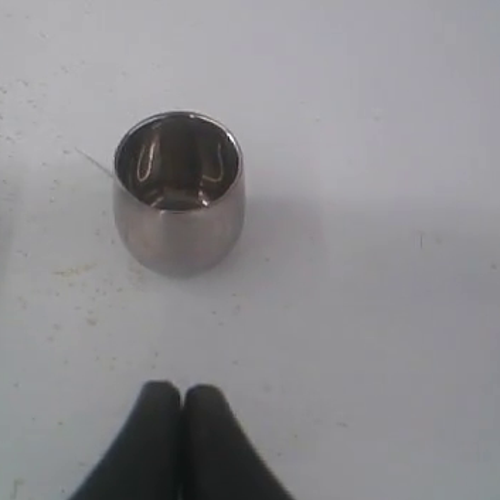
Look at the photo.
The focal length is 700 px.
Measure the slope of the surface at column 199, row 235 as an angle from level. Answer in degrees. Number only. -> 89
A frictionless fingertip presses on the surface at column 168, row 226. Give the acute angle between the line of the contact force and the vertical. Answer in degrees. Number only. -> 90
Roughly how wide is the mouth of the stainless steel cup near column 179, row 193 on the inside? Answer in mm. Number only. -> 61
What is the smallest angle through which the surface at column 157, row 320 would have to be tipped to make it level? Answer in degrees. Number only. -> 0
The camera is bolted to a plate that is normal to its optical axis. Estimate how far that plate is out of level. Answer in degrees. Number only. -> 31
